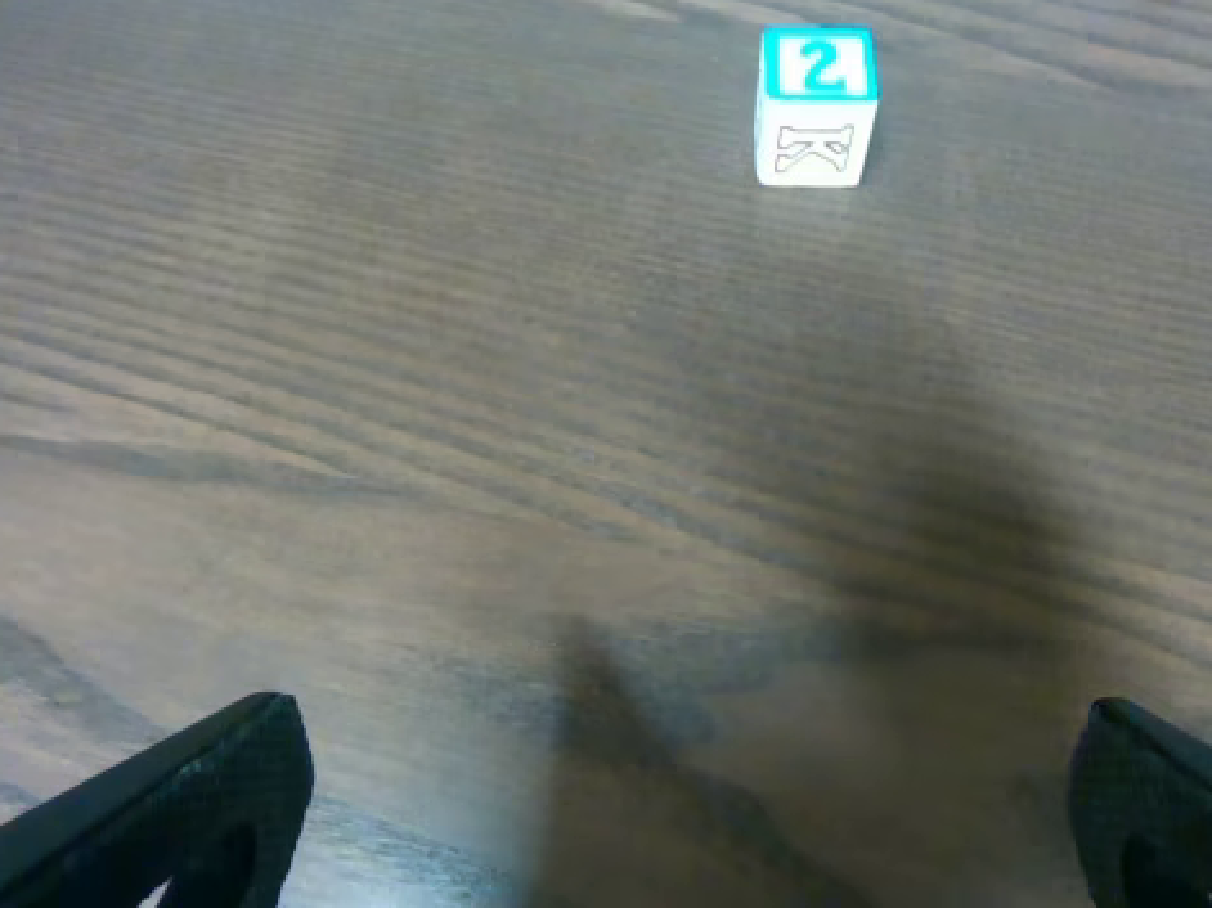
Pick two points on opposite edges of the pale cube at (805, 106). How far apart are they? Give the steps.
Real size ≈ 3.0 cm
Endpoints: (758, 105), (876, 109)
Size in the image = sqrt((876 - 758)^2 + (109 - 105)^2) = 118 px
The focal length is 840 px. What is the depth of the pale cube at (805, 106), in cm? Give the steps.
Distance from the camera = focal length * real size / size in the image = 840 * 3.0 / 118 = 21.4 cm
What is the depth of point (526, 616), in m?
0.181
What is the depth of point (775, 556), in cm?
18.7
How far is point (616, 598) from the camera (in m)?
0.183
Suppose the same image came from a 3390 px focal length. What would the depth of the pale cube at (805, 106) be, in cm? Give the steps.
Distance from the camera = focal length * real size / size in the image = 3390 * 3.0 / 118 = 86.2 cm
